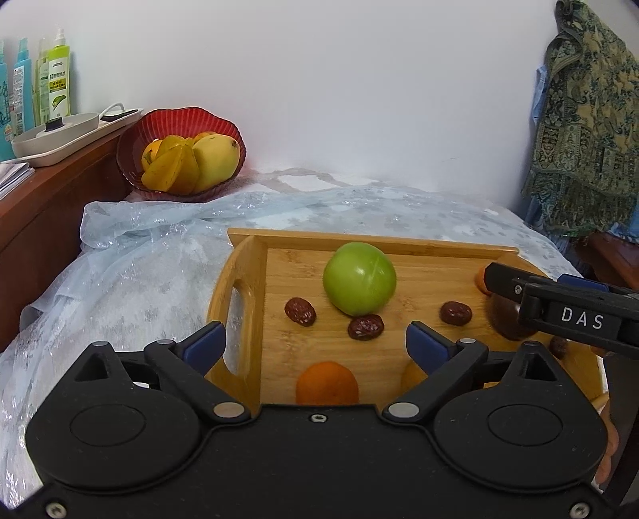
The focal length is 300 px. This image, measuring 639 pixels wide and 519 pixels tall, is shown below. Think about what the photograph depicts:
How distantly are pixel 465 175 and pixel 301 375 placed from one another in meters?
0.678

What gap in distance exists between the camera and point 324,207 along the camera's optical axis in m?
0.440

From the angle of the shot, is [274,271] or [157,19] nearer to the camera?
[274,271]

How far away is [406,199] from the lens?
52.0cm

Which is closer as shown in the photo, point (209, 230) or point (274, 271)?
point (274, 271)

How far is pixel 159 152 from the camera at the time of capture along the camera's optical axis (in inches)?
14.36

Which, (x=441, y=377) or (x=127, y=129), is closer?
(x=441, y=377)

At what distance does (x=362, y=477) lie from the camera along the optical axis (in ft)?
0.136

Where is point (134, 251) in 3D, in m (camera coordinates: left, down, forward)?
(0.209, 0.000, 0.296)

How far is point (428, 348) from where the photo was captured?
11.4cm

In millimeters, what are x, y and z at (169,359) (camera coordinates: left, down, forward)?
(46, 33, 80)

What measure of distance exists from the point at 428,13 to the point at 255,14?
0.351 m

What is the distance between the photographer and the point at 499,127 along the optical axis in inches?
23.27

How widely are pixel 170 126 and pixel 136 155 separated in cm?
10.2

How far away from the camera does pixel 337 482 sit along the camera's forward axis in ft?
0.133

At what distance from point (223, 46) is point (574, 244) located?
965mm

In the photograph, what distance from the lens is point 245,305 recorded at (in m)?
0.239

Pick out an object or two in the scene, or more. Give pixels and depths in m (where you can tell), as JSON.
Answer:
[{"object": "green round fruit", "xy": [360, 278], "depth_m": 0.224}, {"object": "wooden tray", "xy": [399, 243], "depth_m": 0.331}, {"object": "wooden shelf", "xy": [48, 200]}, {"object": "red bowl", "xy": [136, 140], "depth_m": 0.411}]
